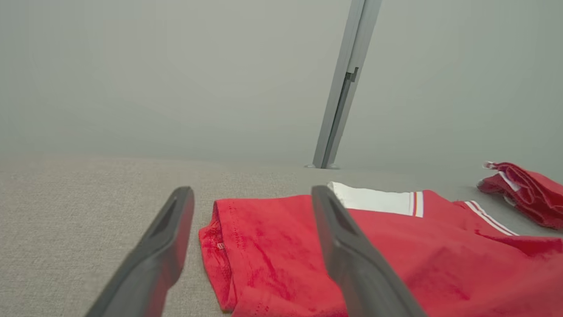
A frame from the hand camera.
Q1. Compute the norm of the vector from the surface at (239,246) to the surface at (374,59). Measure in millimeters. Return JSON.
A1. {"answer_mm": 644}

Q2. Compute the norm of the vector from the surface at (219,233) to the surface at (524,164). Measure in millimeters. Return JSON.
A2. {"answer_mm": 1079}

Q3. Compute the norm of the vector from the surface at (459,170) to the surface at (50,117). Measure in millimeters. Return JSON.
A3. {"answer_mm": 1123}

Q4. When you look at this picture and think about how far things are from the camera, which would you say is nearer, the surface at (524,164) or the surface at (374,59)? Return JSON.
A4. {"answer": "surface at (374,59)"}

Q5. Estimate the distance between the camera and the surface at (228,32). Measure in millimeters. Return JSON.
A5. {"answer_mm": 646}

